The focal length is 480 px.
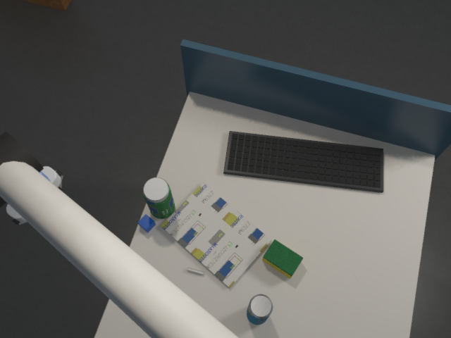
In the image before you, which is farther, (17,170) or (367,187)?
(367,187)

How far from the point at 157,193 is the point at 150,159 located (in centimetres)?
121.3

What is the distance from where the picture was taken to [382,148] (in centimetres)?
135.1

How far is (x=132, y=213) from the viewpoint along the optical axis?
2.244 m

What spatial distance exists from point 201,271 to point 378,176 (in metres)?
0.541

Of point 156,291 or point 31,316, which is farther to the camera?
point 31,316

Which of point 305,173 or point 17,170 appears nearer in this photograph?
point 17,170

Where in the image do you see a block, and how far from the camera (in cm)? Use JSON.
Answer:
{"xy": [146, 223], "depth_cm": 124.6}

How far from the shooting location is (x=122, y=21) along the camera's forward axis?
2693 millimetres

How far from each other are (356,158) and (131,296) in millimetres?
946

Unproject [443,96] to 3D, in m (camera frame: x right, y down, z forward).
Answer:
(1.127, -0.377, 2.503)

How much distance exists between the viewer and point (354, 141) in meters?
1.376

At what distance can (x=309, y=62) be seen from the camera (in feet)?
8.484

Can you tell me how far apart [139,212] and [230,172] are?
3.383 ft

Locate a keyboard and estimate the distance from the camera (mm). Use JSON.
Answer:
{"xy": [304, 161], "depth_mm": 1335}

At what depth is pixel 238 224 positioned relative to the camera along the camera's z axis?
1267mm

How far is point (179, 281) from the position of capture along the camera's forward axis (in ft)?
3.993

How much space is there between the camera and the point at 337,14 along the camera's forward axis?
2717 mm

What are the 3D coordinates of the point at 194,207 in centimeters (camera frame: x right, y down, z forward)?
(-8.3, 10.2, 128.6)
